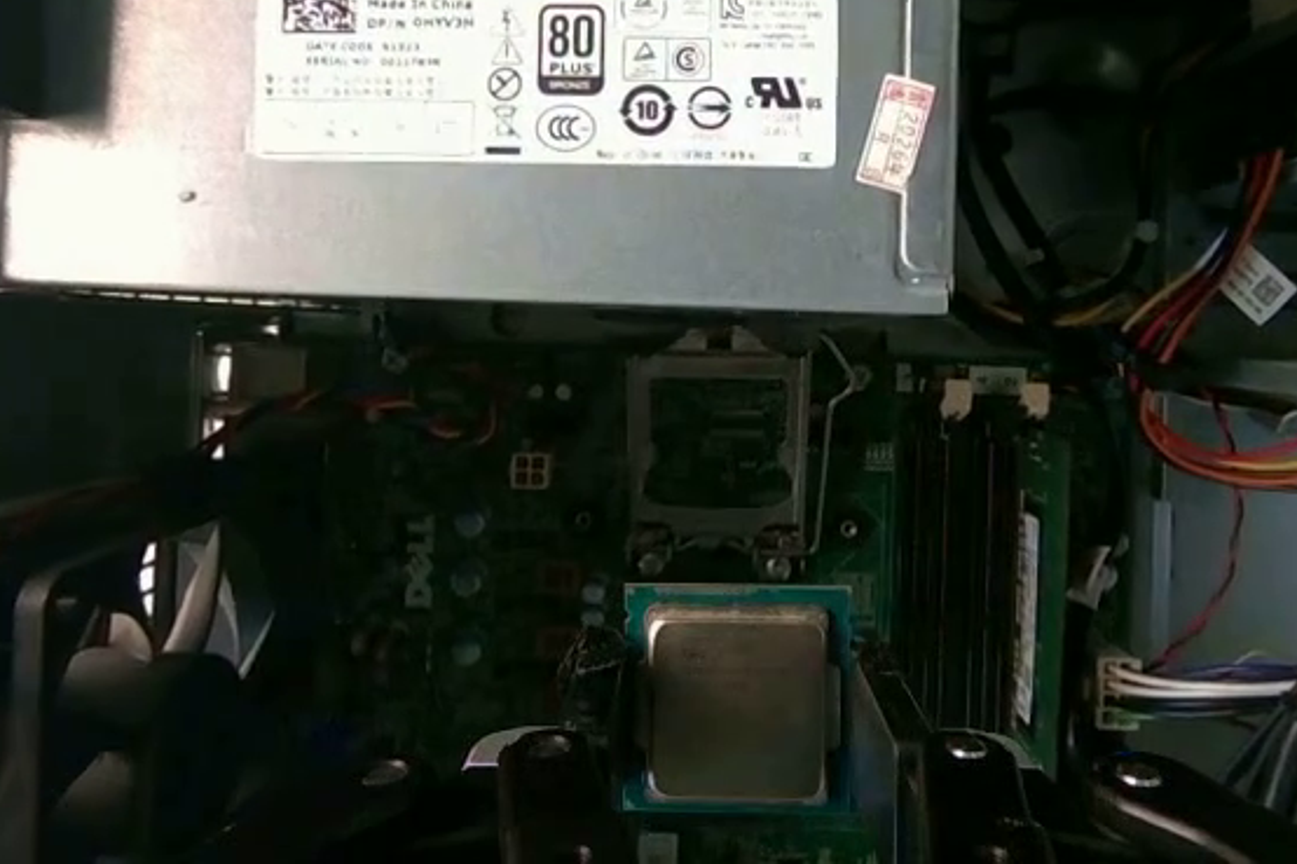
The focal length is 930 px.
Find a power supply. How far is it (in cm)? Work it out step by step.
Pixel: (478, 48)
Opposite edges: (44, 9), (954, 29)
Size in the image = sqrt((954 - 44)**2 + (29 - 9)**2) = 910 px
Physical size ~ 12.2 cm
Depth = focal length * physical size / size in the image = 930 * 12.2 / 910 = 12.5 cm
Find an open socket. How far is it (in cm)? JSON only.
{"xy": [722, 439], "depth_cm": 26.2}
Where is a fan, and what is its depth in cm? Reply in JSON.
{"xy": [101, 727], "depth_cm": 15.2}
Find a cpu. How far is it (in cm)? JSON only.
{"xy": [738, 696], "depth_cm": 14.9}
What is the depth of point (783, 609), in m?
0.151
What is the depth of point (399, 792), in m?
0.098
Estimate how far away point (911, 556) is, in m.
0.261
